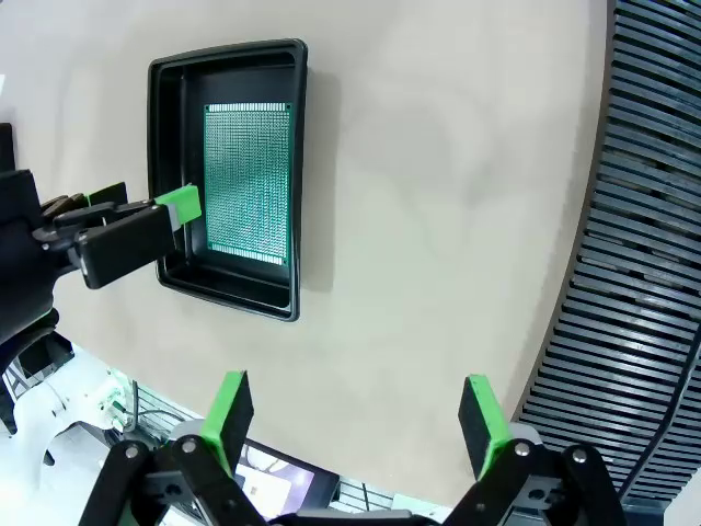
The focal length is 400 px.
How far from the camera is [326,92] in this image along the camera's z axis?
23.7 centimetres

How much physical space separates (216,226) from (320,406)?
18.0 centimetres

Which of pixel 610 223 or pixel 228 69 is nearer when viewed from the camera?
pixel 610 223

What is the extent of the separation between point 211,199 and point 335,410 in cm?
20.7

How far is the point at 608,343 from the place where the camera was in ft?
0.673

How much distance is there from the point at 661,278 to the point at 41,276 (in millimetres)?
351

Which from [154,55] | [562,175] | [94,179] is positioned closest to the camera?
[562,175]

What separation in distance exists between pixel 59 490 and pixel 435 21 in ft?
11.292

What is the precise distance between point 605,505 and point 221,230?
0.306 metres

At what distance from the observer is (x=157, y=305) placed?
1.242 ft

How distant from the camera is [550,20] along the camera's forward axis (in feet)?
0.556

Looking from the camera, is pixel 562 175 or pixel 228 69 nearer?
pixel 562 175

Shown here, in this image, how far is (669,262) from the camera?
171 millimetres

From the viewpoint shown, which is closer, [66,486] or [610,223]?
[610,223]

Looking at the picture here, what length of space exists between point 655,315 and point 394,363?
0.188 metres

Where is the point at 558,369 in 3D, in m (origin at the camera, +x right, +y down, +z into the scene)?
(0.132, 0.061, 0.220)

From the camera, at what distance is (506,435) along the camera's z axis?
97 mm

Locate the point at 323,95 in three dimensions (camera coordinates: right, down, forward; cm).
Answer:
(-1.7, -11.7, 23.9)

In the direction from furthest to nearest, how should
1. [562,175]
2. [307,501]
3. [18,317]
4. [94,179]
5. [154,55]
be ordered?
1. [307,501]
2. [94,179]
3. [154,55]
4. [562,175]
5. [18,317]

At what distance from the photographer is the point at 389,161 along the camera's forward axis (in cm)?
23.9

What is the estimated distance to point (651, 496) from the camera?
8.46 inches

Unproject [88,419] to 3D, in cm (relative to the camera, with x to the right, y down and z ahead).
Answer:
(-57.0, 31.5, 68.0)

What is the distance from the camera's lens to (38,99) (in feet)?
1.186
